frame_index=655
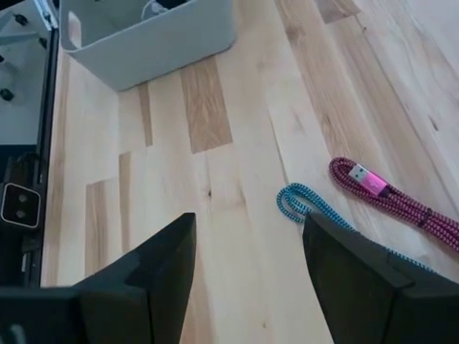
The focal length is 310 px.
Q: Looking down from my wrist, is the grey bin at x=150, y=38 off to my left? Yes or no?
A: Yes.
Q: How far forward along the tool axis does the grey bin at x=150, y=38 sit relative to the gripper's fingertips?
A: 27.6 cm.
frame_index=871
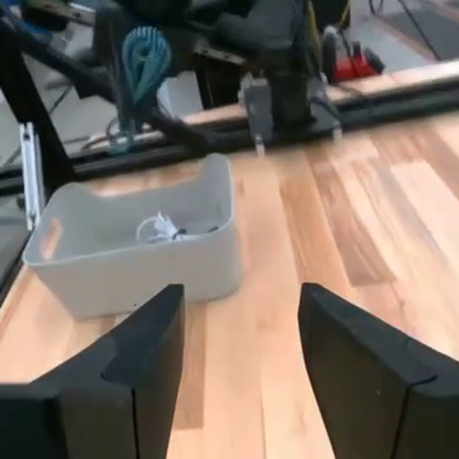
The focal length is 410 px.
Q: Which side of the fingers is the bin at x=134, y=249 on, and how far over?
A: 7.0 cm left.
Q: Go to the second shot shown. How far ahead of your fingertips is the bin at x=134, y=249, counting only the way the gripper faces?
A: 23.5 cm.
